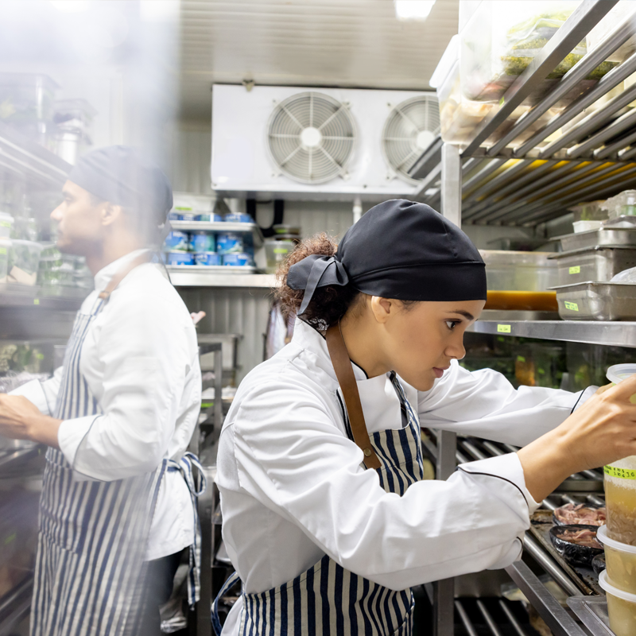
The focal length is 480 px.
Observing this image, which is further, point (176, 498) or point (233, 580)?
point (176, 498)

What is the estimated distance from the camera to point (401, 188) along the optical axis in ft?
8.95

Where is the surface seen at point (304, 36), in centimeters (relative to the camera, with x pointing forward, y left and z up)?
(239, 6, 138)

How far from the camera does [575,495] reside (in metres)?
1.50

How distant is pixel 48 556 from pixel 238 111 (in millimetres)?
2414

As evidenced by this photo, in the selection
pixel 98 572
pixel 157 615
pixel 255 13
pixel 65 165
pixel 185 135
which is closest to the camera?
pixel 65 165

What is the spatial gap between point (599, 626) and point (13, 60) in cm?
134

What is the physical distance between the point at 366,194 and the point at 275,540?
219 centimetres

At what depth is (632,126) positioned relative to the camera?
1.16m

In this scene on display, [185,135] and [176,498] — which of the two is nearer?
[176,498]

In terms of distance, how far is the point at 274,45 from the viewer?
8.05 ft

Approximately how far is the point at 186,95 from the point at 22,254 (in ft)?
8.11

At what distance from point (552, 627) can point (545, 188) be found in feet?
4.99

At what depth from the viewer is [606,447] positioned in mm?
691

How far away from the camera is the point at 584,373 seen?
5.28 feet

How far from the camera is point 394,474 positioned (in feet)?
3.41

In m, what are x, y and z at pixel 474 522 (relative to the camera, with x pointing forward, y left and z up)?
(0.70, -0.23, -0.30)

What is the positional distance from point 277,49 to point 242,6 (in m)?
0.35

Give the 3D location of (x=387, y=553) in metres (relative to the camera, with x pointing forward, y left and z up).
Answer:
(0.69, -0.10, -0.34)

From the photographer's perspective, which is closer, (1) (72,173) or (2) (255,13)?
(1) (72,173)

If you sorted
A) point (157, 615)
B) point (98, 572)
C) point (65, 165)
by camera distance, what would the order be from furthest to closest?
1. point (157, 615)
2. point (98, 572)
3. point (65, 165)

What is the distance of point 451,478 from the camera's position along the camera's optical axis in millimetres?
751

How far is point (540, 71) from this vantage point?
919 millimetres
